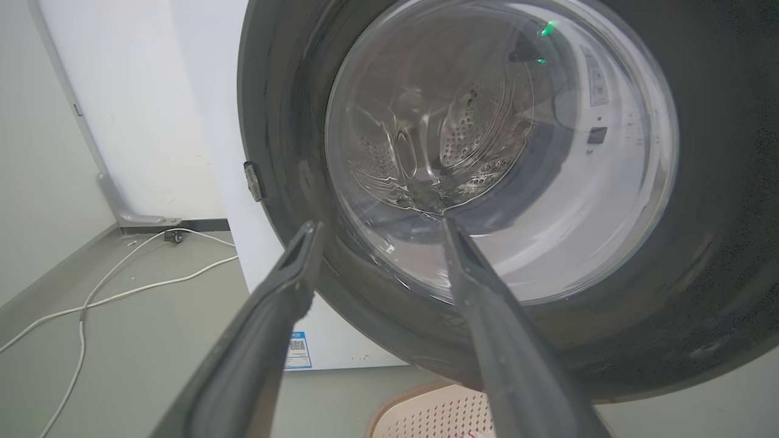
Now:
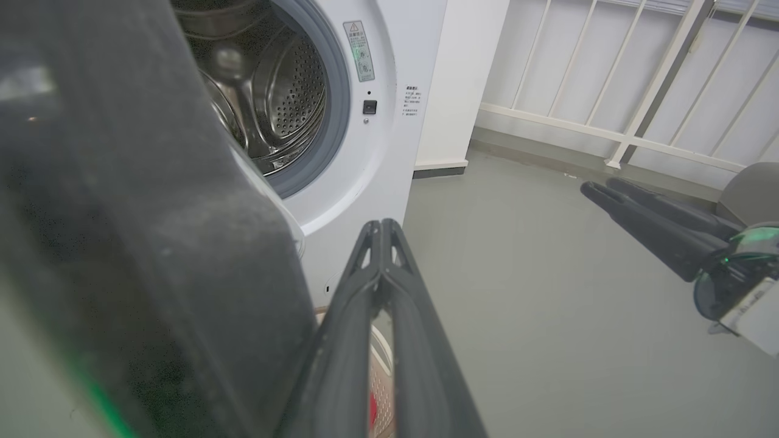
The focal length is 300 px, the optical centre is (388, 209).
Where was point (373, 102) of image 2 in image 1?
[603, 130]
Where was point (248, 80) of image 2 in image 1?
[426, 115]
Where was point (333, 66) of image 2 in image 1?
[564, 91]
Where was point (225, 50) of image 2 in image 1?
[409, 88]
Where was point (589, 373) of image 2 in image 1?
out of view
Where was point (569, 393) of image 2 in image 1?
out of view
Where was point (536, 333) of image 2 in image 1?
out of view
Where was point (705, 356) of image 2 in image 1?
out of view
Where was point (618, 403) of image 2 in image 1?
out of view
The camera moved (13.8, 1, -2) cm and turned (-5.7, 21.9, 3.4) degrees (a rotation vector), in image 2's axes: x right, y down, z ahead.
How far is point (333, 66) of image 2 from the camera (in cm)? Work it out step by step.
Match in image 1: (564, 91)
Lens distortion: small
Without the rotation = (564, 91) rotated by (5.7, -21.9, -3.4) degrees = (430, 66)
Parallax in x = 430 - 333 = 97 px
Pixels from centre = 430 - 388 = 42 px
Depth = (focal length * move right - pixels from centre * move ahead) / parallax = (300 * 13.8 - 42 * (-2)) / 97 = (4140 - (-84)) / 97 = 4224 / 97 = 43.5 cm
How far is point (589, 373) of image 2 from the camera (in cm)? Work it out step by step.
Match in image 1: out of view, so can't triangulate
Depth by eye: about 66.4 cm
